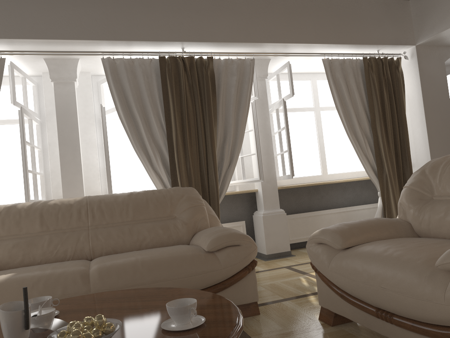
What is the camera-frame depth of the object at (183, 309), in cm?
131.0
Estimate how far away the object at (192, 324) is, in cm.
131.3
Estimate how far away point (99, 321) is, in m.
1.244
